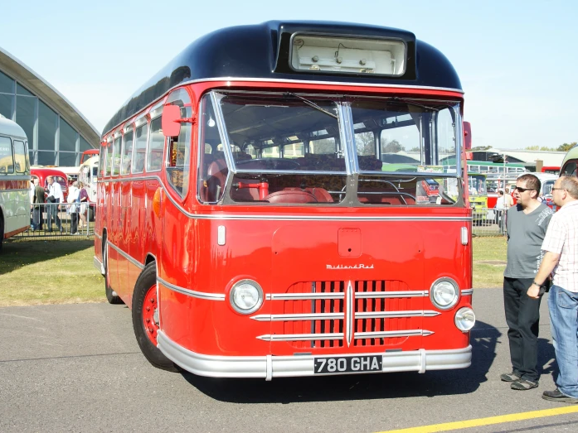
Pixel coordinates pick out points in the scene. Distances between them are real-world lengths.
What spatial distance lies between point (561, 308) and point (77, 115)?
49.5m

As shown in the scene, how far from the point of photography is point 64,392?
6.39m

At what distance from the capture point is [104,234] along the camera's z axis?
459 inches

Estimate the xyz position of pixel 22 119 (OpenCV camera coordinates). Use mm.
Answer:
(-17358, -6328, 47959)

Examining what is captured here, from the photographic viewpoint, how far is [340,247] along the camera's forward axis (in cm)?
587

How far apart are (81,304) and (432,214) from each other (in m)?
6.78

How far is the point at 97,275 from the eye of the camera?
559 inches

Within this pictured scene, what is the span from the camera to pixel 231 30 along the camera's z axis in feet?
19.8

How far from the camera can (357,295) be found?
5871 millimetres

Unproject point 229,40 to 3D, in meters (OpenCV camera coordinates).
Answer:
(-0.48, -1.41, 5.95)

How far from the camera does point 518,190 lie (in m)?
6.88

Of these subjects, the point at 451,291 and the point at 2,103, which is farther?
the point at 2,103

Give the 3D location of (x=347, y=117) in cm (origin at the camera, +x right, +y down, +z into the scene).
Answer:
(48, -82, 609)

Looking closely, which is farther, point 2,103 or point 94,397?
point 2,103

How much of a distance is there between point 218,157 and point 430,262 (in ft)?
6.33

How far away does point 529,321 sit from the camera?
6801 mm

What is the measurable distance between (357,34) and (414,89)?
67 centimetres

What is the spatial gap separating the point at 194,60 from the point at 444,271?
8.85 ft

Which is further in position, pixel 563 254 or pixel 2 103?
pixel 2 103

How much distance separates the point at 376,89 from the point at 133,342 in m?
4.24

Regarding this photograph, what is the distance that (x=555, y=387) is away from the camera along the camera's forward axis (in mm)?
6927
